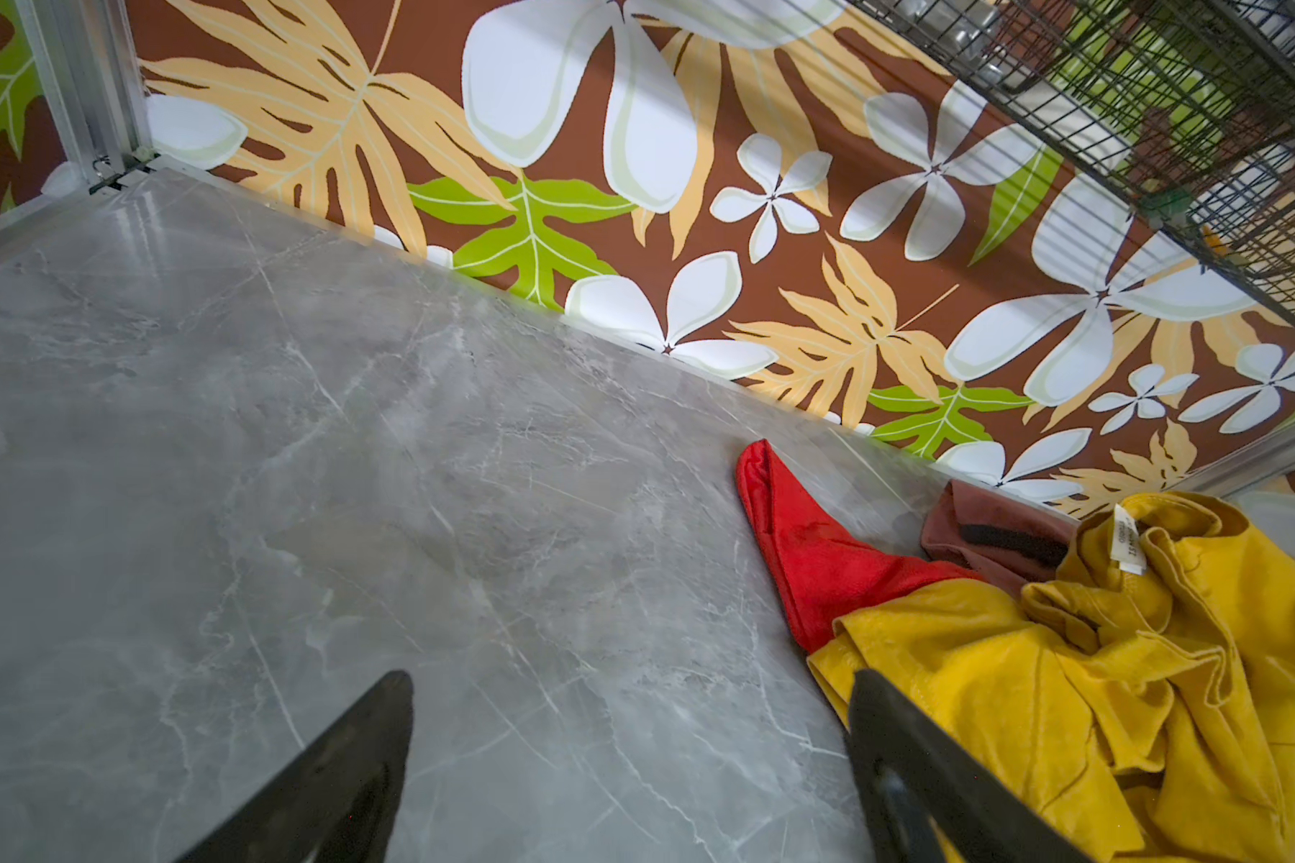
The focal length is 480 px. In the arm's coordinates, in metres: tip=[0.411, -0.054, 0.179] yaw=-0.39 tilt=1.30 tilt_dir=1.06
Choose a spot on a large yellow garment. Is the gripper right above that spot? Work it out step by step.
Large yellow garment: pixel (1129, 693)
Going straight down, the gripper lands at: (459, 848)
Gap right in the image ≈ 0.319 m
Gap up in the image ≈ 0.061 m
Image right, in the arm's axes = (cos(yaw), sin(yaw)) = (cos(-0.39), sin(-0.39)) = (0.925, -0.380)
Image up, in the arm's axes = (-sin(yaw), cos(yaw)) = (0.380, 0.925)
Move = gap right * image right + gap up * image up = 0.319 * (0.925, -0.380) + 0.061 * (0.380, 0.925) = (0.318, -0.065) m
Goal = tip + move = (0.411, -0.054) + (0.318, -0.065) = (0.729, -0.119) m
Distance to move = sqrt(0.318^2 + (-0.065)^2) = 0.325 m
Lined up (within 0.02 m)? 0.325 >= 0.02, so no
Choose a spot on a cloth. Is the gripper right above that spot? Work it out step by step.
Cloth: pixel (832, 573)
Going straight down, the gripper lands at: (459, 848)
Gap right in the image ≈ 0.213 m
Gap up in the image ≈ 0.145 m
Image right, in the arm's axes = (cos(yaw), sin(yaw)) = (cos(-0.39), sin(-0.39)) = (0.925, -0.380)
Image up, in the arm's axes = (-sin(yaw), cos(yaw)) = (0.380, 0.925)
Move = gap right * image right + gap up * image up = 0.213 * (0.925, -0.380) + 0.145 * (0.380, 0.925) = (0.252, 0.053) m
Goal = tip + move = (0.411, -0.054) + (0.252, 0.053) = (0.663, -0.001) m
Distance to move = sqrt(0.252^2 + 0.053^2) = 0.258 m
Lined up (within 0.02 m)? 0.258 >= 0.02, so no
